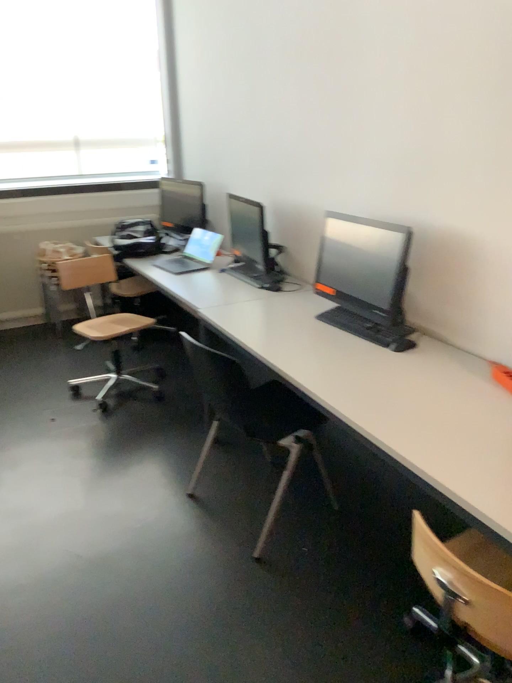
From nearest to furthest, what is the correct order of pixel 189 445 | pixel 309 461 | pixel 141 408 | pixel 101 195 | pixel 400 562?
pixel 400 562 < pixel 309 461 < pixel 189 445 < pixel 141 408 < pixel 101 195

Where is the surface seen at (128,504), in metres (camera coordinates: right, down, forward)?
(-0.56, 0.75, 2.50)

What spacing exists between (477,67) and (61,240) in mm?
3590

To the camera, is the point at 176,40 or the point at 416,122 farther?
the point at 176,40

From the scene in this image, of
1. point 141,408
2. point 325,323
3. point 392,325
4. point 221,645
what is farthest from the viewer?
point 141,408

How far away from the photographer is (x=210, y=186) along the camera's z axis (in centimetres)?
408

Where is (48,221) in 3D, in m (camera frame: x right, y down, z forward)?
(-1.68, -0.91, 4.60)

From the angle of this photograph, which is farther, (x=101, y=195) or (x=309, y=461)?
(x=101, y=195)

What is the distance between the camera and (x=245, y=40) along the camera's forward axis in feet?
10.8

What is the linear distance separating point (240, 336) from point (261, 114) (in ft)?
5.03

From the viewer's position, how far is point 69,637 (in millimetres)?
1856

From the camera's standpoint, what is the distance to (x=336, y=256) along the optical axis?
97.8 inches

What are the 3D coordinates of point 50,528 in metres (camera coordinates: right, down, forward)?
(-0.85, 0.81, 2.36)

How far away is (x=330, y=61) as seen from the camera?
2623mm

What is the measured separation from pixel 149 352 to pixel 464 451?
117 inches

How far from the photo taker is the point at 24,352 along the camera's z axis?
423 cm

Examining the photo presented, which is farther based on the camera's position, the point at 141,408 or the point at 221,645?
the point at 141,408

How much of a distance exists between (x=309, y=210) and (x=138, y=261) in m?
1.22

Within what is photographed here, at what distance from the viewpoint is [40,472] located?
2.75 meters

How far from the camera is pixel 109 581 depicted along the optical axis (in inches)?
81.8

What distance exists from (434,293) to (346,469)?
0.96m

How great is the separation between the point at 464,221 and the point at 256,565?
4.92 ft

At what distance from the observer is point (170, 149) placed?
462 centimetres
